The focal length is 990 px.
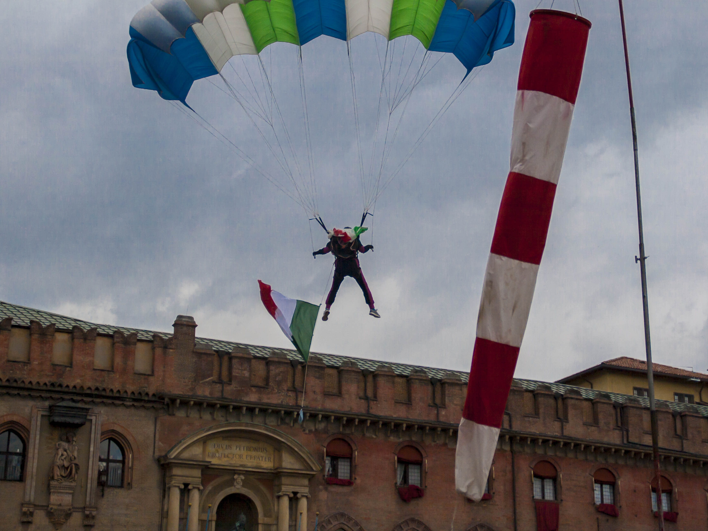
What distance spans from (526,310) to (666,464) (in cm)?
3201

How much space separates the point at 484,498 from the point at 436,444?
2648mm

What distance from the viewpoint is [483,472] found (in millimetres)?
10769

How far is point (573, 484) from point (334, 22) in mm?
21151

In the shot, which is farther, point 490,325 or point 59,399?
point 59,399

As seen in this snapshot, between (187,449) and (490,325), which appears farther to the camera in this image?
(187,449)

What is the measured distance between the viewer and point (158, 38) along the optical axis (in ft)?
80.7

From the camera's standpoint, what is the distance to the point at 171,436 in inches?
1235

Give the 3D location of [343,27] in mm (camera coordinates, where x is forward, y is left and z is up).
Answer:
(24985, 255, 5981)

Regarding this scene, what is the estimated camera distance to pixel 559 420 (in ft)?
125

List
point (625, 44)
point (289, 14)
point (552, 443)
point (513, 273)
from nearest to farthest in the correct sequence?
point (513, 273) < point (625, 44) < point (289, 14) < point (552, 443)

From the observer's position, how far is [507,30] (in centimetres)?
2460

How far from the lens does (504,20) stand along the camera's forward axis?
80.9ft

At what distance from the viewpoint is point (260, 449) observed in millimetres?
32540

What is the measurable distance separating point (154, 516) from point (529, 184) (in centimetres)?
2284

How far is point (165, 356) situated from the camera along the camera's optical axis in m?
32.0

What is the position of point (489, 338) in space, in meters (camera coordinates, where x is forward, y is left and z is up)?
(10.52, -1.44, -0.77)

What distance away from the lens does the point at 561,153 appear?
1083 centimetres

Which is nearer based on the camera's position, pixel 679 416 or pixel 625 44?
pixel 625 44

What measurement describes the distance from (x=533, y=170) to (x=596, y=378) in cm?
4050

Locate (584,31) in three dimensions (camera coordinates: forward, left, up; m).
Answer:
(10.88, -2.52, 2.56)

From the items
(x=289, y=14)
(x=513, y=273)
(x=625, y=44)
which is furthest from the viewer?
(x=289, y=14)

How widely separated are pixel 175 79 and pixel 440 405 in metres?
16.3
